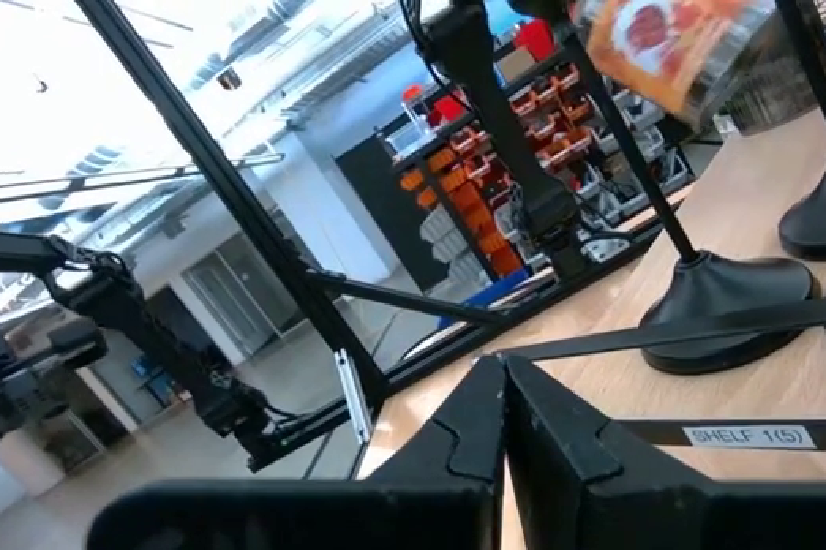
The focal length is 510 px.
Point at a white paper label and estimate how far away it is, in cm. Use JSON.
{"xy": [757, 435], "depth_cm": 15.7}
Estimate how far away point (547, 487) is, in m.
0.070
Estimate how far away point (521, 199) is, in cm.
71.3
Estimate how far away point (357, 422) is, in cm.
77.5
